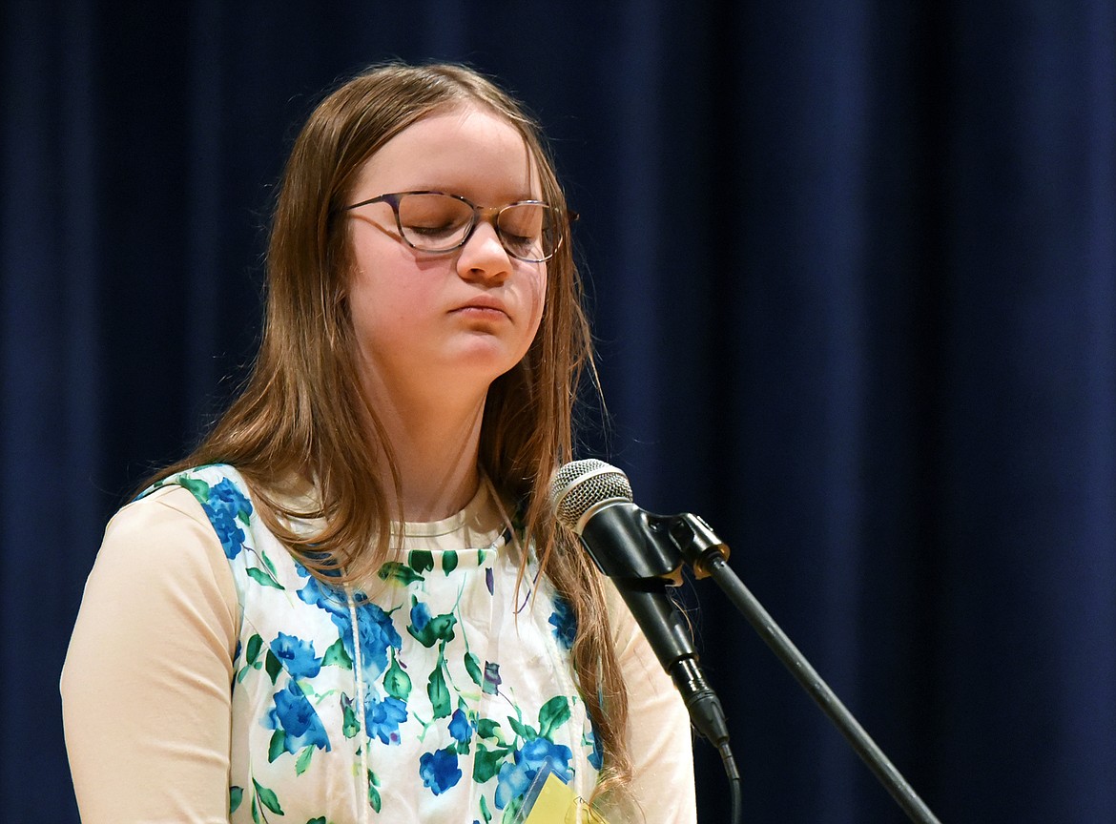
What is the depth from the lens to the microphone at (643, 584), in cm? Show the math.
Edge pixels: (554, 477), (728, 740)
Physical span parallel to the image plane ≈ 18.7 cm
Span in pixels = √((728 - 554)² + (740 - 477)²) = 315 px
Focal length ≈ 7760 px
Distance = focal length × physical span / span in pixels = 7760 × 18.7 / 315 = 460.7 cm
